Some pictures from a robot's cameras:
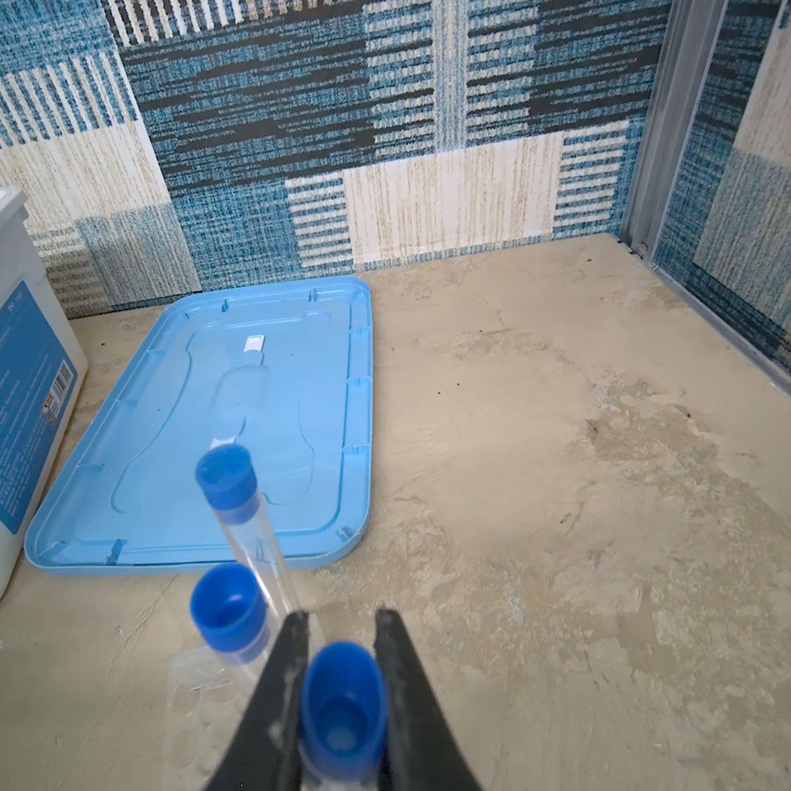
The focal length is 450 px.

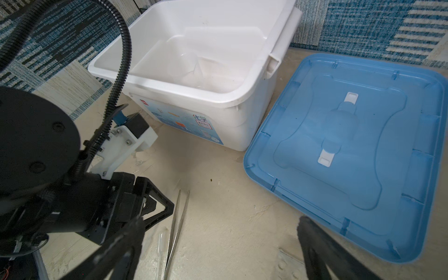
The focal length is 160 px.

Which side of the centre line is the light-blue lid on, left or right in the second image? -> right
